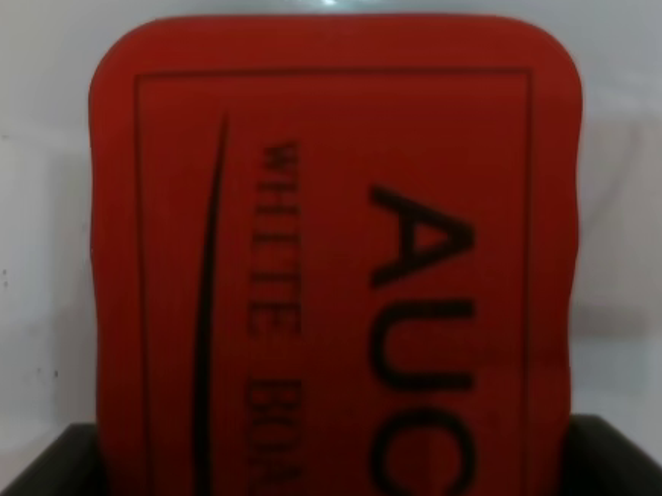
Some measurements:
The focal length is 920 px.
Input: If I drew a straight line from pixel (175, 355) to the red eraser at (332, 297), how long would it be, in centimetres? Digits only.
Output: 1.8
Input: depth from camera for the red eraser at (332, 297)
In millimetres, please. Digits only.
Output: 102
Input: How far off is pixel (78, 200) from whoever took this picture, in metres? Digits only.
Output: 0.125
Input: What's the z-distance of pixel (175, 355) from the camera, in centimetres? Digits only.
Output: 10.2
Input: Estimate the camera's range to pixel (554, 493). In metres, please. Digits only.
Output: 0.107
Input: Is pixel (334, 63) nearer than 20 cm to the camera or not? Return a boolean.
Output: true
